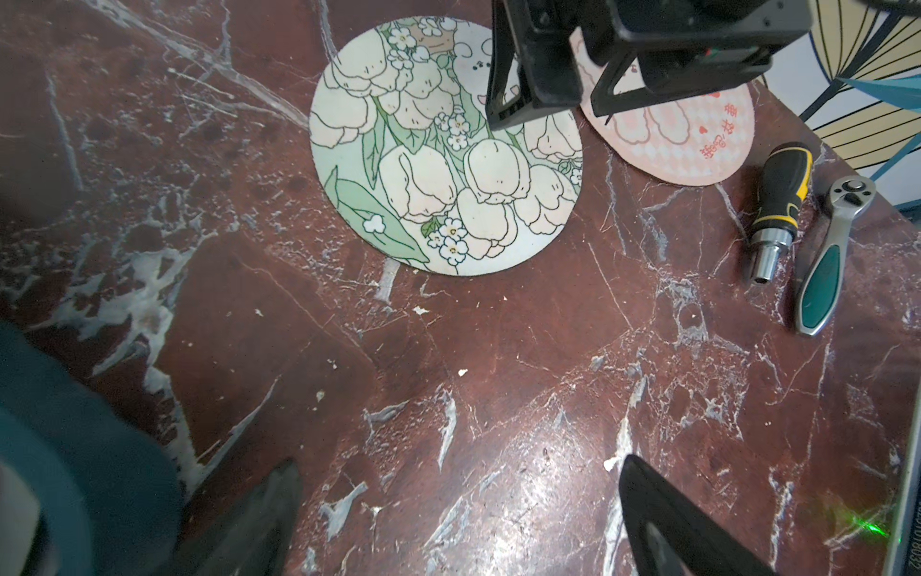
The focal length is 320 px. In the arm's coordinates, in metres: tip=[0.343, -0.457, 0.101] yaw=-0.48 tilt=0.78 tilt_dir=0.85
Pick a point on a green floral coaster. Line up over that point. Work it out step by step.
Green floral coaster: pixel (458, 197)
Where the gripper would land: (425, 431)
Error right in the picture ≈ 0.016 m
Error up in the picture ≈ 0.129 m
Picture right, in the arm's axes = (cos(yaw), sin(yaw)) = (cos(-0.48), sin(-0.48)) = (0.887, -0.462)
Picture up, in the arm's axes = (-sin(yaw), cos(yaw)) = (0.462, 0.887)
Move = error right × picture right + error up × picture up = 0.016 × (0.887, -0.462) + 0.129 × (0.462, 0.887) = (0.074, 0.107) m
New position = tip + move = (0.343, -0.457) + (0.074, 0.107) = (0.417, -0.350) m
Distance to move = √(0.074² + 0.107²) = 0.130 m
Already lined up (within 0.02 m)? 0.130 ≥ 0.02, so no
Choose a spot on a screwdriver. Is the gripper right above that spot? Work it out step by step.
Screwdriver: pixel (785, 174)
Where the gripper would land: (425, 431)
Error right in the picture ≈ 0.265 m
Error up in the picture ≈ 0.165 m
Picture right, in the arm's axes = (cos(yaw), sin(yaw)) = (cos(-0.48), sin(-0.48)) = (0.887, -0.462)
Picture up, in the arm's axes = (-sin(yaw), cos(yaw)) = (0.462, 0.887)
Move = error right × picture right + error up × picture up = 0.265 × (0.887, -0.462) + 0.165 × (0.462, 0.887) = (0.311, 0.024) m
New position = tip + move = (0.343, -0.457) + (0.311, 0.024) = (0.654, -0.433) m
Distance to move = √(0.311² + 0.024²) = 0.312 m
Lined up (within 0.02 m)? 0.312 ≥ 0.02, so no
